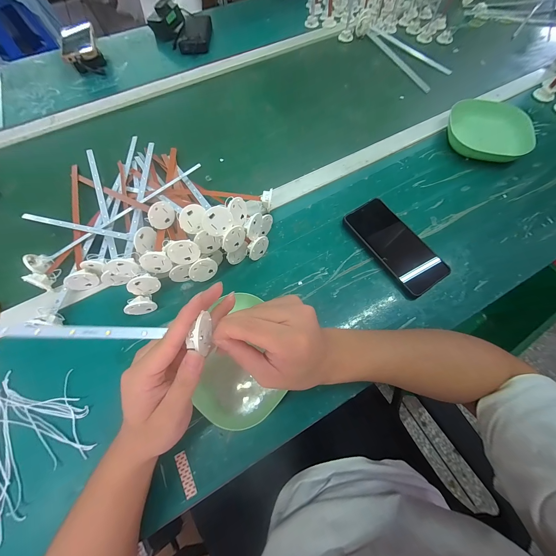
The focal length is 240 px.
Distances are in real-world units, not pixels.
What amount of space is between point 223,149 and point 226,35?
54.3cm

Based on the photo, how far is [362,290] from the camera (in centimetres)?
35.2

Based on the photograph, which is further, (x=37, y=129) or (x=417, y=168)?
(x=37, y=129)

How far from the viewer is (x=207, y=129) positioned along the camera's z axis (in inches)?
20.30

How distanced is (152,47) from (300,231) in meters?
0.74

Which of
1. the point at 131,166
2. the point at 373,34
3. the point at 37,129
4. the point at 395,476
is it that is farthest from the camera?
the point at 373,34

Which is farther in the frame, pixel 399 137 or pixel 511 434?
pixel 399 137

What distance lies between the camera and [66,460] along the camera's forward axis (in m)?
0.28

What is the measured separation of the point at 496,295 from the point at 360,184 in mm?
269

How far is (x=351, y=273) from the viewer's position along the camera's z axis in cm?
36.2

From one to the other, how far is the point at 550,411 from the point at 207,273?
0.39 meters

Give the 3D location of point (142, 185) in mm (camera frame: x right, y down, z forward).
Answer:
(-232, -158, 408)

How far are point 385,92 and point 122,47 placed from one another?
723mm

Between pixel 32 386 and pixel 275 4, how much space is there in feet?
3.67

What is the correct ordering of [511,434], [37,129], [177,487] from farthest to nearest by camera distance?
[37,129], [177,487], [511,434]

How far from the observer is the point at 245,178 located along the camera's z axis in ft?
1.49

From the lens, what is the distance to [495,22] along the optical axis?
2.278 feet

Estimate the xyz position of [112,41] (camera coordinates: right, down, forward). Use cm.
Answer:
(-46.7, -67.1, 67.5)

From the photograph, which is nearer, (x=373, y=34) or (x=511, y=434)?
(x=511, y=434)

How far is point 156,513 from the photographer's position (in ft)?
0.83

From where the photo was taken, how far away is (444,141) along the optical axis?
0.47 metres

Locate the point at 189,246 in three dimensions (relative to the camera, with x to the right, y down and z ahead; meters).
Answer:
(-0.112, -0.039, 0.301)

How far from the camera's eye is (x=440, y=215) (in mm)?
404
